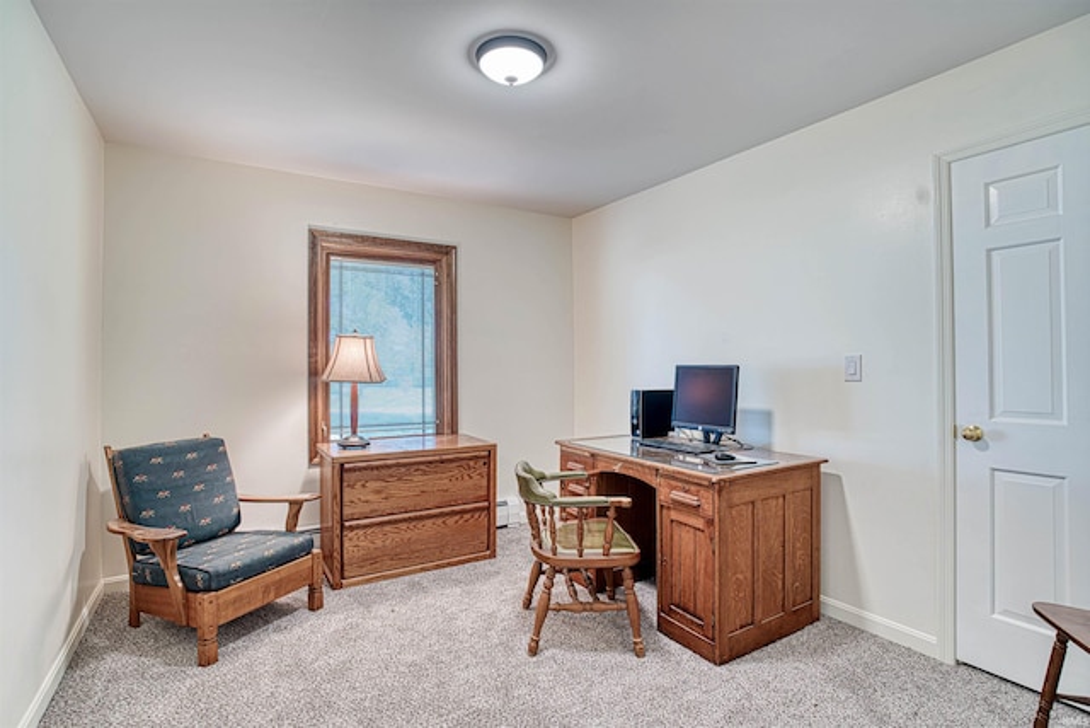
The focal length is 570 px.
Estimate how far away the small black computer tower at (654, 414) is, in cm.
323.3
